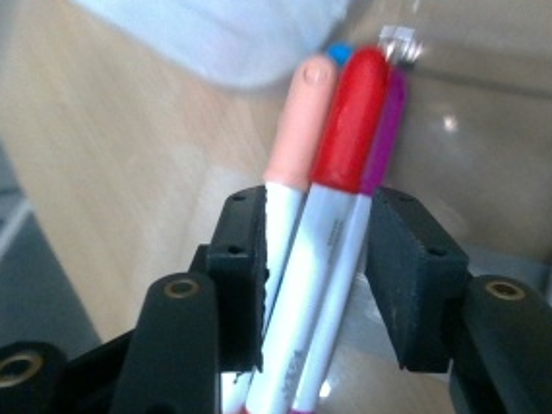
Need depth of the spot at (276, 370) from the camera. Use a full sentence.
Looking through the camera, the spot at (276, 370) is about 149 millimetres away.
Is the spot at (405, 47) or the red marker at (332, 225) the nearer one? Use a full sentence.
Comparing the spot at (405, 47) with the red marker at (332, 225), the nearer to the camera is the red marker at (332, 225).
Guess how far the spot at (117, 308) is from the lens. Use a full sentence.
The spot at (117, 308) has a depth from the camera of 200 millimetres.
